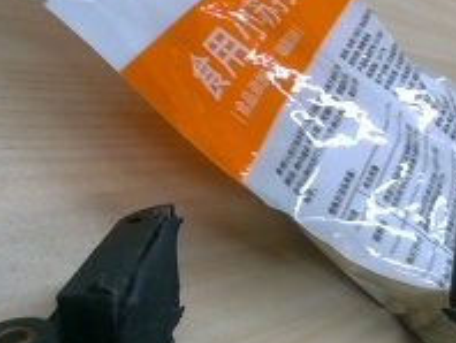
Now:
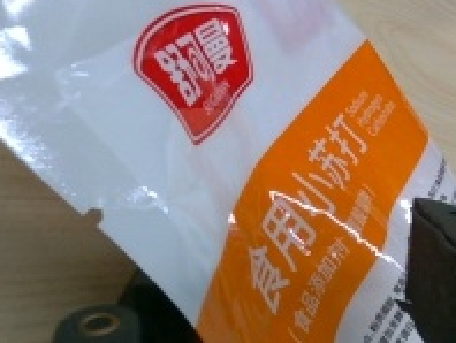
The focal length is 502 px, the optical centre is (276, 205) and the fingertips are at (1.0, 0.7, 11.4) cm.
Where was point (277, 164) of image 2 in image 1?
[215, 6]
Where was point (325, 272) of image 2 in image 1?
[262, 79]
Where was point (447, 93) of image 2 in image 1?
out of view
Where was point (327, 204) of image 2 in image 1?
[260, 34]
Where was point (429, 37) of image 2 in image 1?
out of view
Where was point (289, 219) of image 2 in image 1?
[228, 43]
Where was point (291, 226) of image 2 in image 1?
[230, 48]
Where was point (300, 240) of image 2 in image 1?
[238, 57]
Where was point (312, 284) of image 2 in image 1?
[250, 87]
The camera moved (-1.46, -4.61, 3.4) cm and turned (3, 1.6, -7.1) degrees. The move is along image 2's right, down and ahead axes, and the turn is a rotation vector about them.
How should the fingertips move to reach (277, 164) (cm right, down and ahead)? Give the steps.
Match in image 1: (215, 6)
Lens distortion: small
Without the rotation = (215, 6) rotated by (-3, -1.6, 7.1) degrees = (225, 28)
Disparity in y = 28 - 164 = -136 px
Pixels from centre = 28 - 205 = -177 px
Depth = (focal length * move down - pixels from centre * move ahead) / disparity = (502 * (-4.61) - (-177) * 3.4) / (-136) = (-2314.22 - (-601.8)) / (-136) = -1712.42 / (-136) = 12.6 cm
Right of the camera = (x - centre x) * depth / focal length = (277 - 276) * 12.6 / 502 = 0.0 cm
Down from the camera = (y - centre y) * depth / focal length = (164 - 205) * 12.6 / 502 = -1.0 cm
Offset = (right, down, depth) - fingertips = (0.0, -1.0, 12.6) - (1.0, 0.7, 11.4) = (-1.0, -1.7, 1.2) cm
Would closing now pinch that exact spot? no
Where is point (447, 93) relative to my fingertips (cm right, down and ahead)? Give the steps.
Match in image 1: out of view, so can't triangulate
Depth ~ 25.2 cm
Right of the camera = (x - centre x) * depth / focal length = (447 - 276) * 25.2 / 502 = 8.6 cm
Down from the camera = (y - centre y) * depth / focal length = (93 - 205) * 25.2 / 502 = -5.6 cm
Offset = (right, down, depth) - fingertips = (8.6, -5.6, 25.2) - (1.0, 0.7, 11.4) = (7.6, -6.3, 13.8) cm
Would closing now pinch that exact spot? no
